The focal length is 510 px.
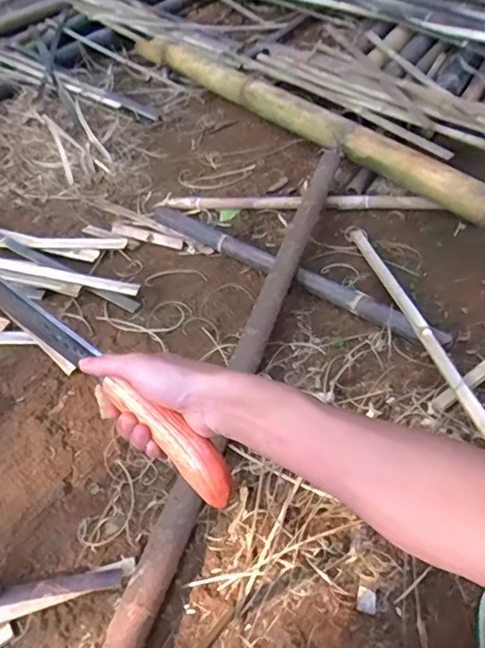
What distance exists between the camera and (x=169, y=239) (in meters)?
1.36

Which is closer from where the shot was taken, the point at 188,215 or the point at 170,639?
the point at 170,639

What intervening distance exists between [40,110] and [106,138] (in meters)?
0.34

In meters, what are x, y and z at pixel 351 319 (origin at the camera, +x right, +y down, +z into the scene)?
(0.249, -0.011, 1.153)

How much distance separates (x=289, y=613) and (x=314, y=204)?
90.1cm

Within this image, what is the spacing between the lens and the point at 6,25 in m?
2.35

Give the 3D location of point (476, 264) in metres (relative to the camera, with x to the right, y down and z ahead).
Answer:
(0.579, -0.148, 1.243)

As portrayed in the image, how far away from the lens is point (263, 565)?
0.81 meters

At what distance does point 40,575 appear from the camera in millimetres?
846

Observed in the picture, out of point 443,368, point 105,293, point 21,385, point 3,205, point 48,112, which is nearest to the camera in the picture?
point 443,368

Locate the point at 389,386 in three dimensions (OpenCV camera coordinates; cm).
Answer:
(29.9, 12.6, 103.4)

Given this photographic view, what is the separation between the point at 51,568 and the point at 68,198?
1.06 metres

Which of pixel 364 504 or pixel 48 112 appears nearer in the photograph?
pixel 364 504

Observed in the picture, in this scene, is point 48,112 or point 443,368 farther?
point 48,112

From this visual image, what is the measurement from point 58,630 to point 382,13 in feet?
7.91

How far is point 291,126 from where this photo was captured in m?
1.60

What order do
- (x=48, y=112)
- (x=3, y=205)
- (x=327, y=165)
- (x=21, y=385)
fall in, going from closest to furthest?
(x=21, y=385) < (x=327, y=165) < (x=3, y=205) < (x=48, y=112)

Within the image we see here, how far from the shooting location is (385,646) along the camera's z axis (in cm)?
72.6

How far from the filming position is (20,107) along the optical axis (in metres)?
1.89

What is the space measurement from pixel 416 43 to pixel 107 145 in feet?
4.46

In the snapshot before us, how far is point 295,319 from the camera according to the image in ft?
3.82

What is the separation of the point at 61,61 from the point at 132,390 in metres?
2.04

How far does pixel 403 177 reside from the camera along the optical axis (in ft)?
4.25
